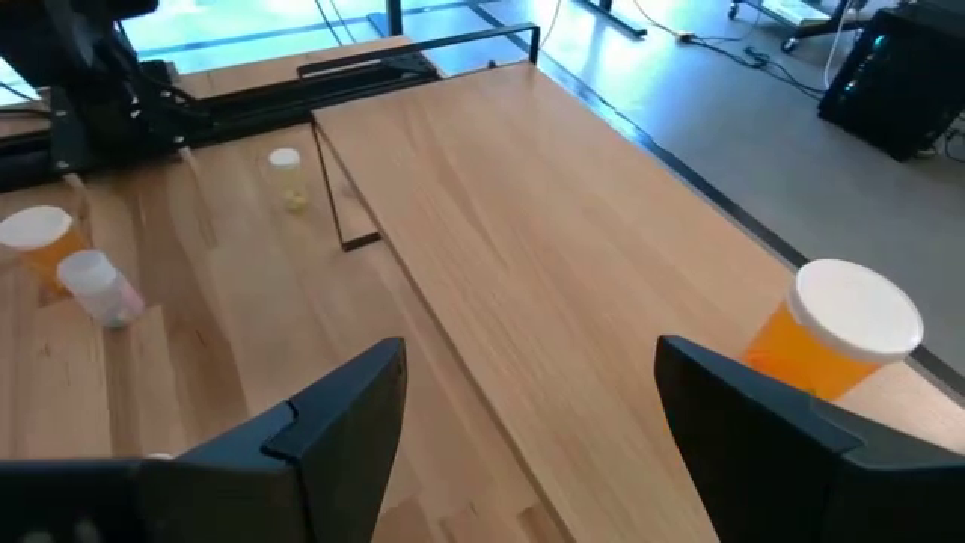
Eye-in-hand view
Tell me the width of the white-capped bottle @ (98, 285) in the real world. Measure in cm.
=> Just about 3.7 centimeters.
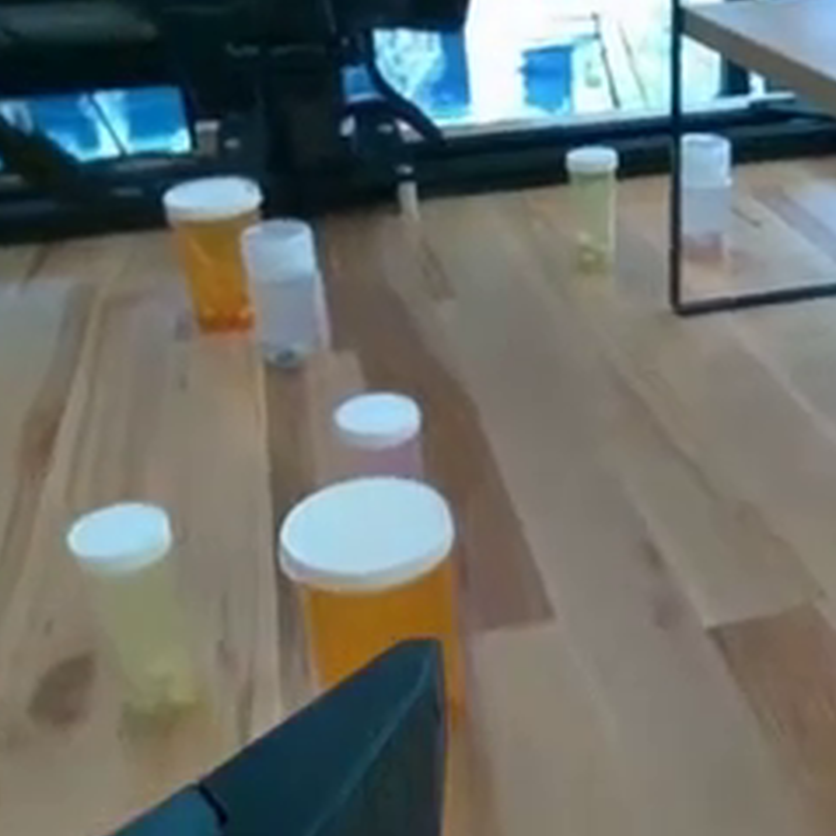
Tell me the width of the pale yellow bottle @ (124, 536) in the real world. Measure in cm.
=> Just about 2.3 centimeters.
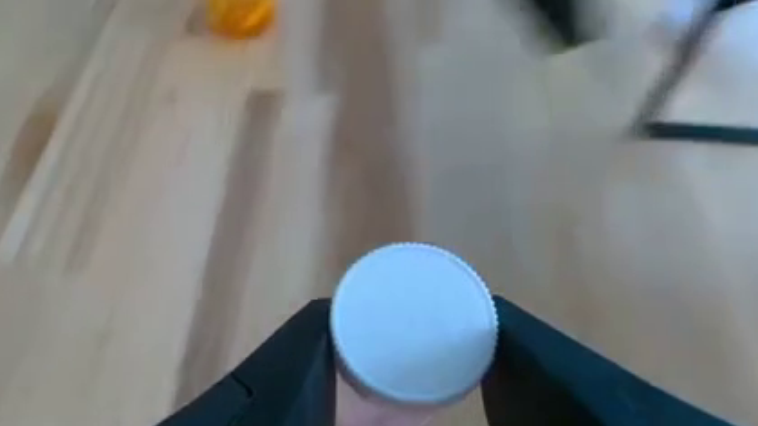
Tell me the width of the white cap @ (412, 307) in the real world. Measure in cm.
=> Just about 2.6 centimeters.
